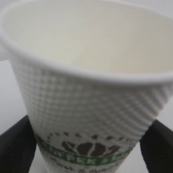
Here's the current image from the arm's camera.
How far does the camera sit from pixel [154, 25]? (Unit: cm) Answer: 10.1 centimeters
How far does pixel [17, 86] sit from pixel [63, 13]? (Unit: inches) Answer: 5.0 inches
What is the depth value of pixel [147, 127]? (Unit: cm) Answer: 10.4 centimeters
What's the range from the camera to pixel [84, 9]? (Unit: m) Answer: 0.109 meters
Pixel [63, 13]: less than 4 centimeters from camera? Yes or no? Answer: no
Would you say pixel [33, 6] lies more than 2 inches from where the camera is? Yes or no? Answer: yes
